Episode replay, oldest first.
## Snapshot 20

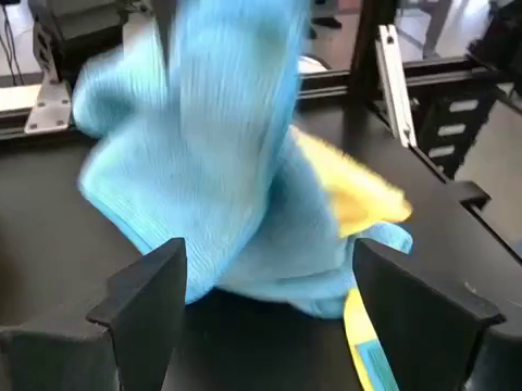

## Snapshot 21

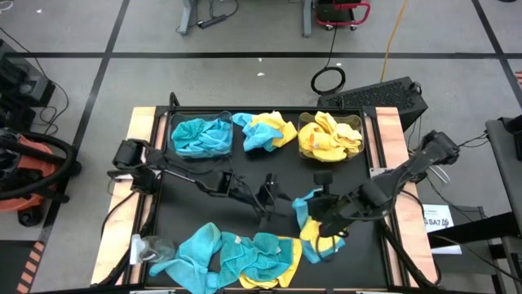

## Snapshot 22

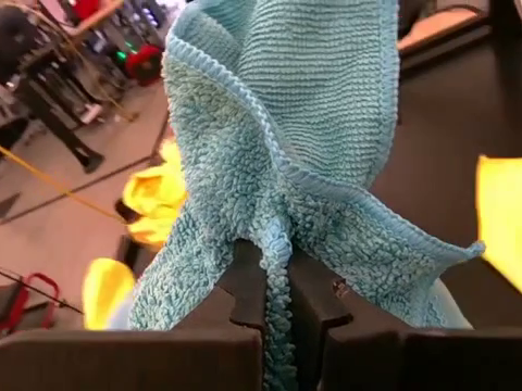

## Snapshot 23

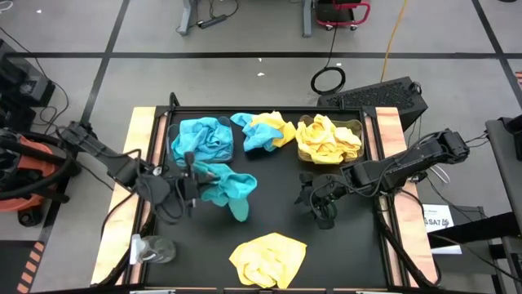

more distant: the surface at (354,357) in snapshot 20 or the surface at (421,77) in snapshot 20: the surface at (421,77) in snapshot 20
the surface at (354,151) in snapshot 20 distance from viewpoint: 416 millimeters
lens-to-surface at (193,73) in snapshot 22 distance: 99 millimeters
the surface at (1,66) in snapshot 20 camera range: 2434 millimeters
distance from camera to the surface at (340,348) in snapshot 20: 251 millimeters
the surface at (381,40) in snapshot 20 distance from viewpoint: 432 millimeters
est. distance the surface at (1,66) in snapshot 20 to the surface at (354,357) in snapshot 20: 3113 millimeters
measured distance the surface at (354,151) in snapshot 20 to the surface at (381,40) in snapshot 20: 141 millimeters
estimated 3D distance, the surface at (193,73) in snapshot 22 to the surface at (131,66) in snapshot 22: 4771 millimeters
